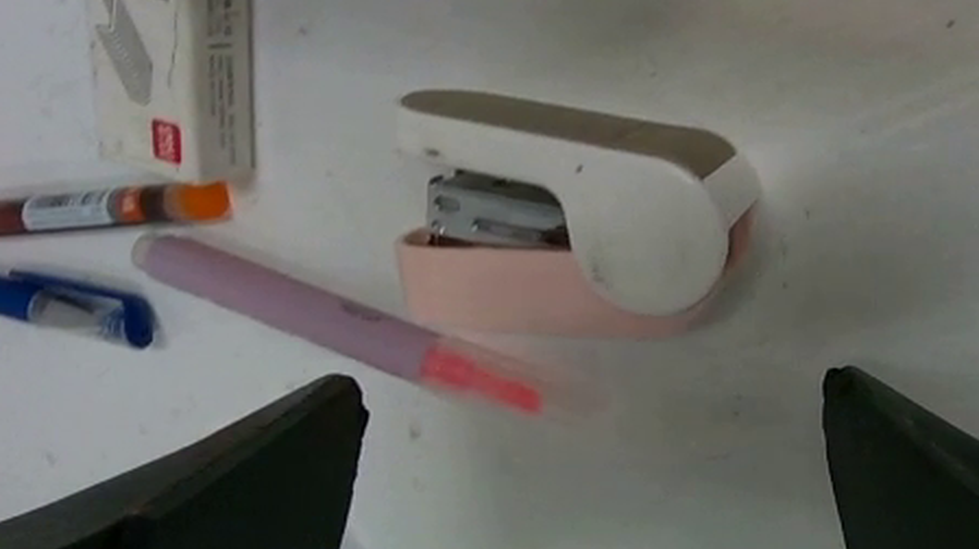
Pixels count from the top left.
1. If I nudge the lilac pen at (387, 343) away from the blue pen at (38, 299), which way does it travel in the photo, left or right?
a. left b. right
b
2. To keep a napkin apart from the blue pen at (38, 299), which side of the photo, right or left, should it be placed on?
a. left b. right
b
